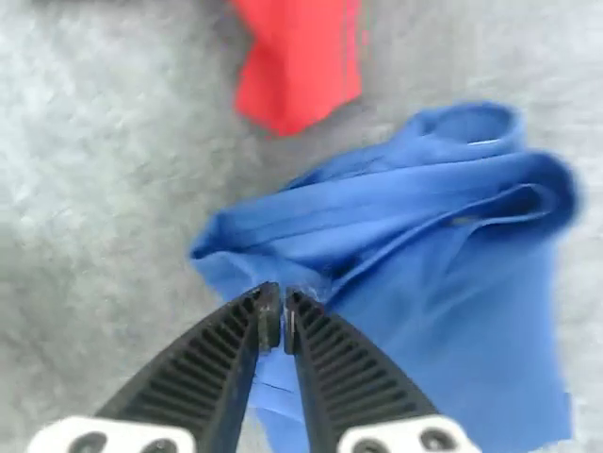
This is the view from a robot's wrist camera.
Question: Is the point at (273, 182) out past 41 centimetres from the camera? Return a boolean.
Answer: false

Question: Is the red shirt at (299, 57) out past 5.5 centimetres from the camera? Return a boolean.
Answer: true

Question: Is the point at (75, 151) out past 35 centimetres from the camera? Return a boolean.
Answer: false

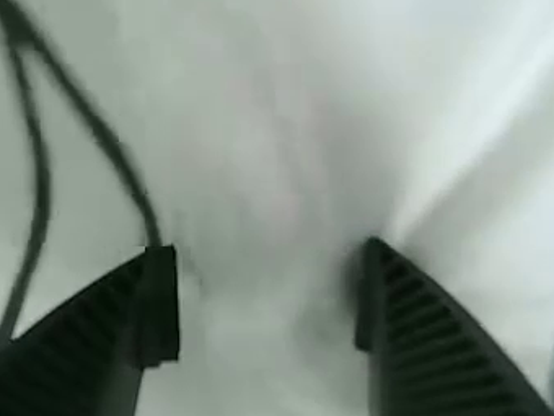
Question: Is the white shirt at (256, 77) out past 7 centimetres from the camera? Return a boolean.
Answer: true

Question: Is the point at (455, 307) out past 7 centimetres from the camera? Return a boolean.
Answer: true

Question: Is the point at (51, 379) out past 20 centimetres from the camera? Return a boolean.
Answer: false

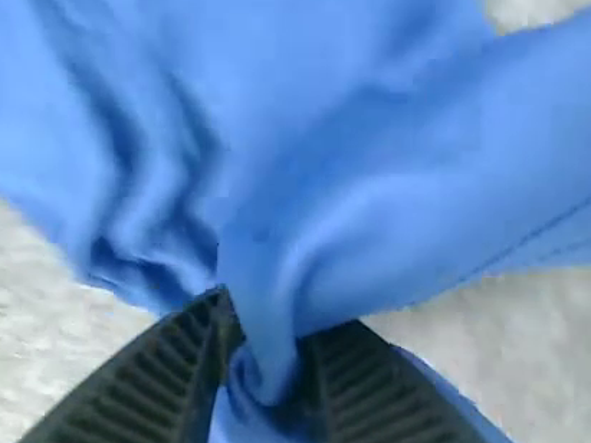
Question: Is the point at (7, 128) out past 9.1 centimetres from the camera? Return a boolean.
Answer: true

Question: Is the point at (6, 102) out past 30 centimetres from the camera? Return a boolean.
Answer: false

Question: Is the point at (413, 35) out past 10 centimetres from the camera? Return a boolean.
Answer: true

